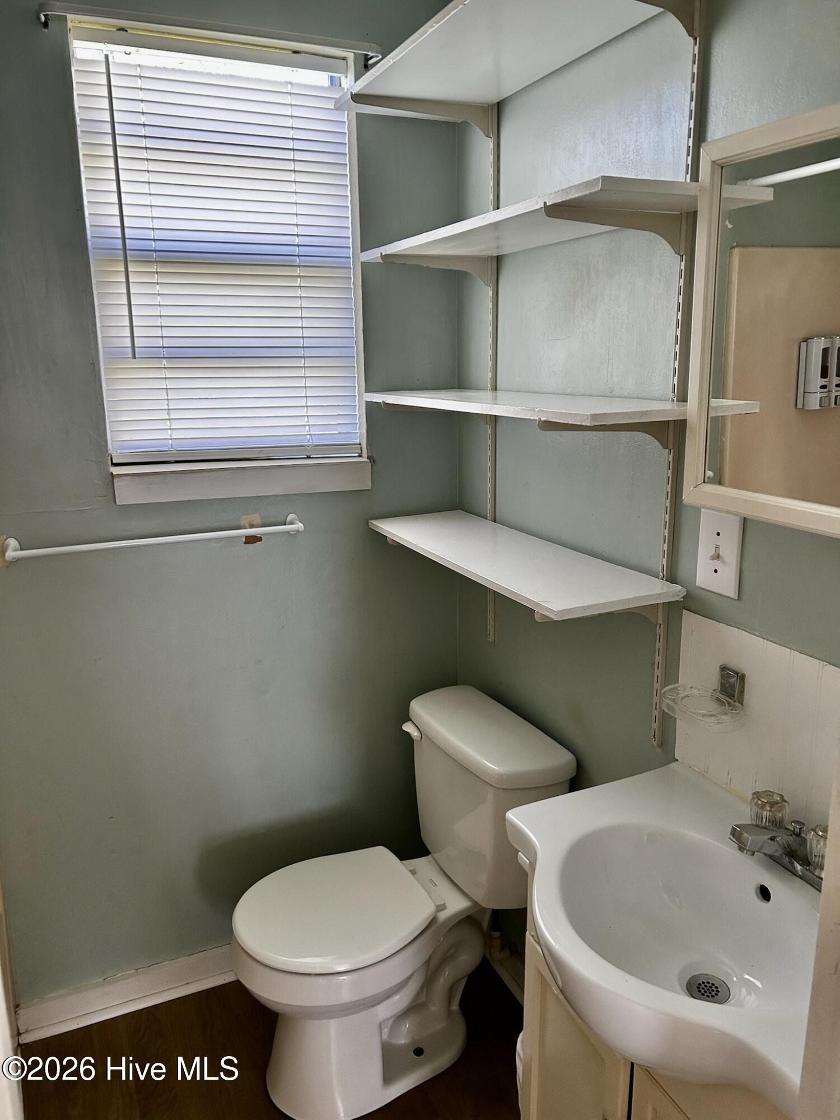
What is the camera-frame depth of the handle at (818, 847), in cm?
113.1
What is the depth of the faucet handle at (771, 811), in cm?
122.1
